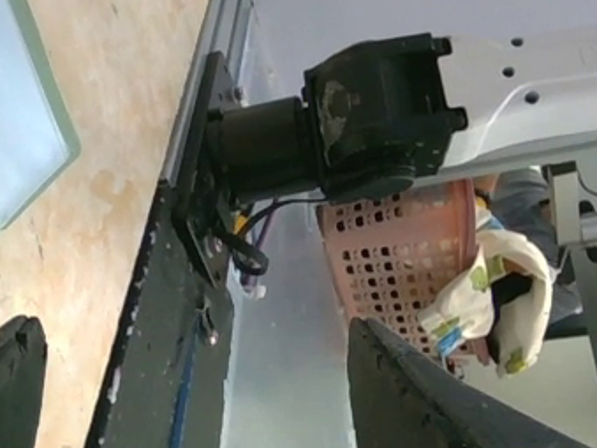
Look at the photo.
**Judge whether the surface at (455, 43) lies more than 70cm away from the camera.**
No.

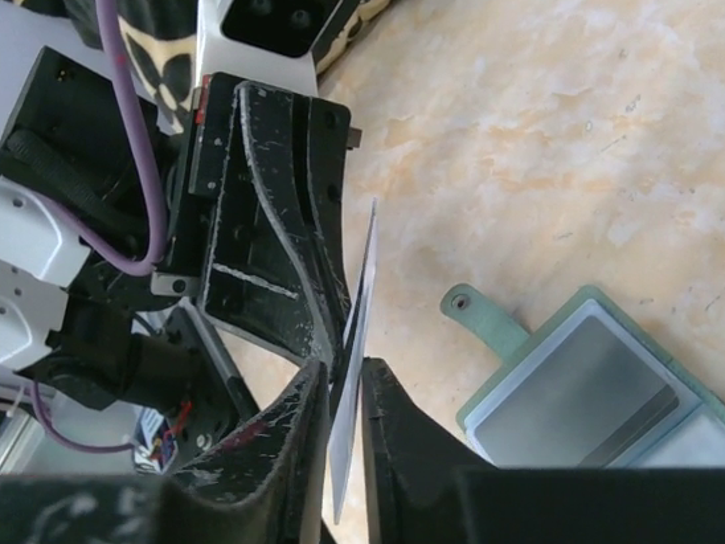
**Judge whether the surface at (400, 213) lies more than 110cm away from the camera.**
No.

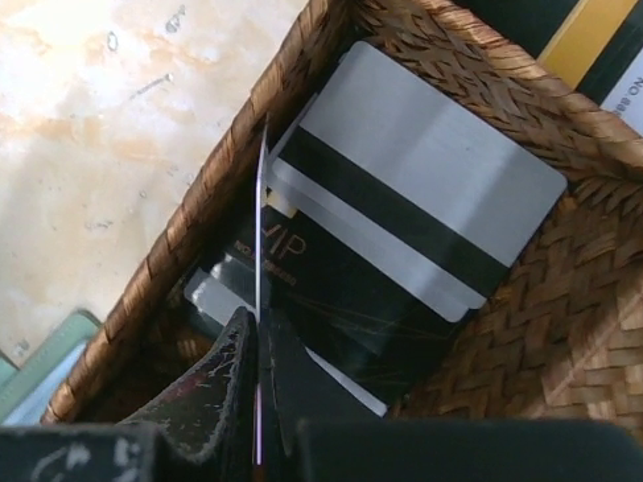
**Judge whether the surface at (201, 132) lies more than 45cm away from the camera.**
No.

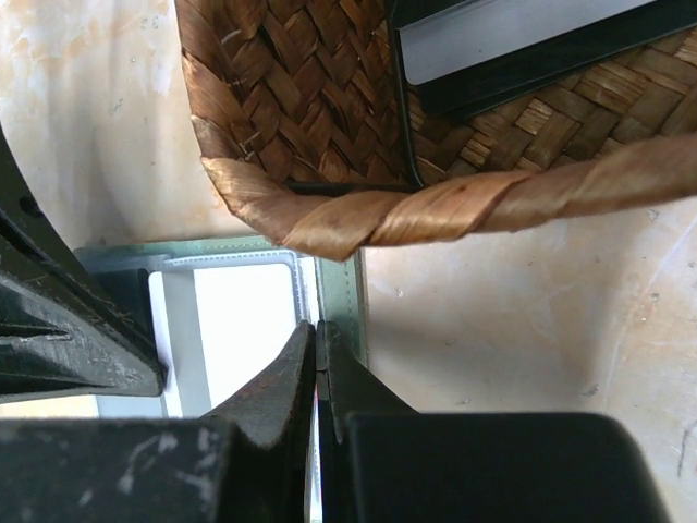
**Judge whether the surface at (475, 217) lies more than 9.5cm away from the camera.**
No.

